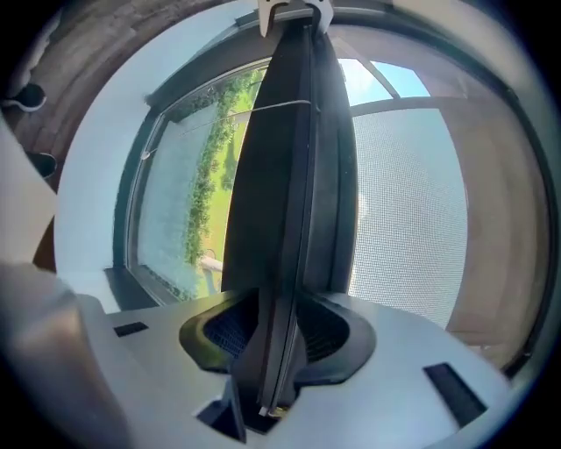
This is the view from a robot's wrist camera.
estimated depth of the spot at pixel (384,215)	34.5 cm.
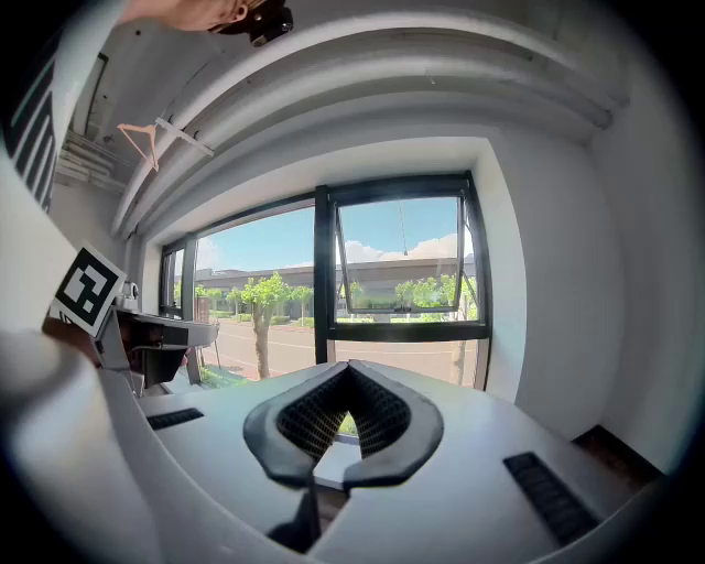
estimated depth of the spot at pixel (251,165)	81.1 cm.
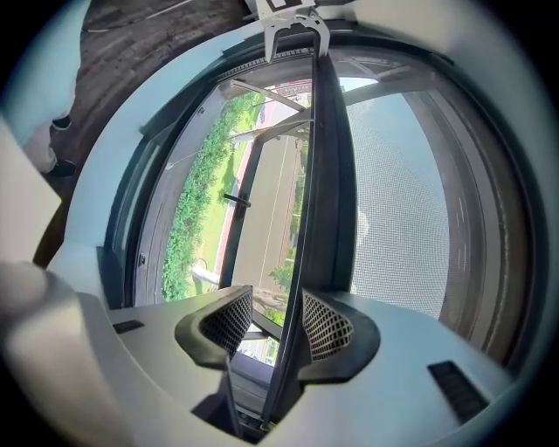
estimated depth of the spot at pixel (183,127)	29.1 cm.
